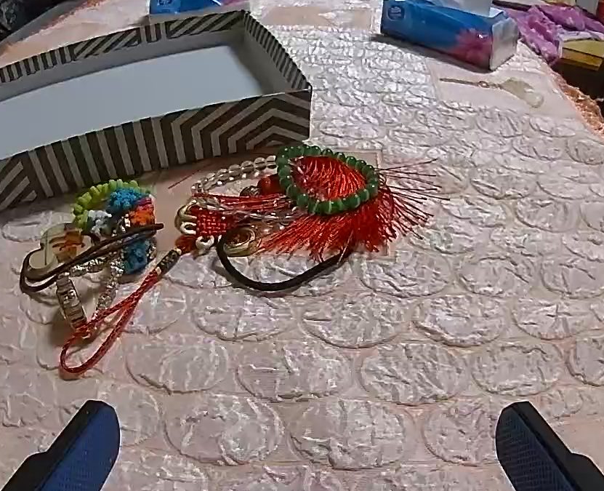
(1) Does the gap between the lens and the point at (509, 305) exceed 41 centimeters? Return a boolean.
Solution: False
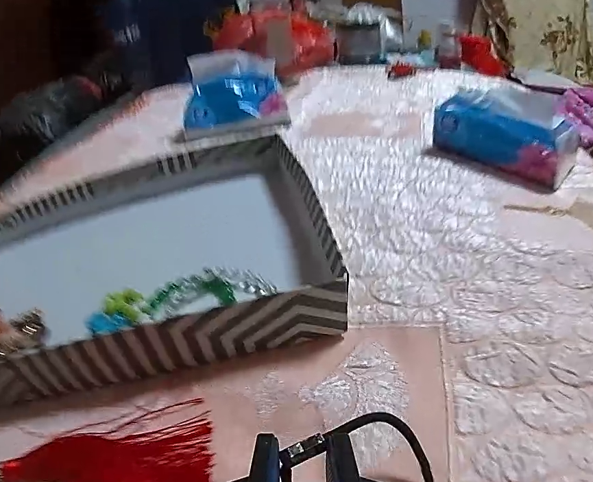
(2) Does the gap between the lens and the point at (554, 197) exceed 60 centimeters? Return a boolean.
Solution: False
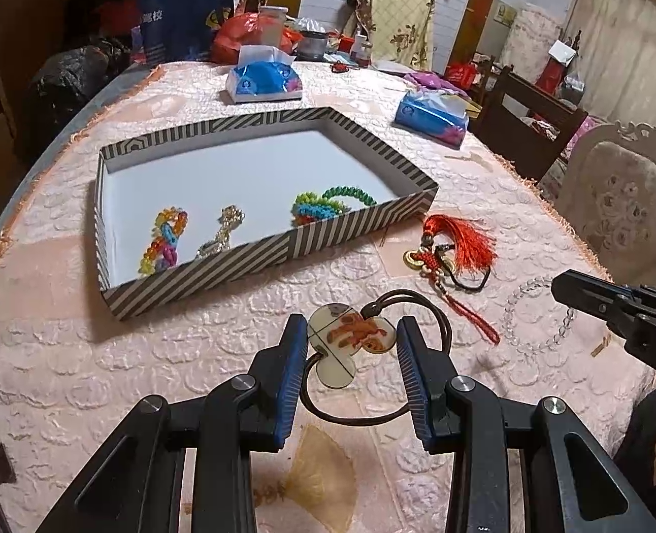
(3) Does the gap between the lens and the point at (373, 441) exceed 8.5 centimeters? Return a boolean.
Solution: True
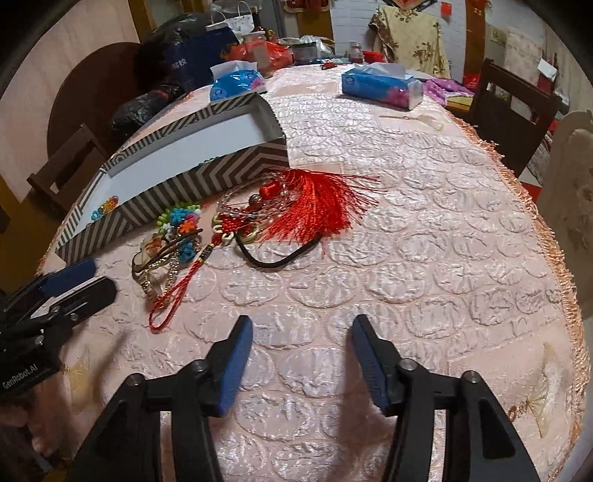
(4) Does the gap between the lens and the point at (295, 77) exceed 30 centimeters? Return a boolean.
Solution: True
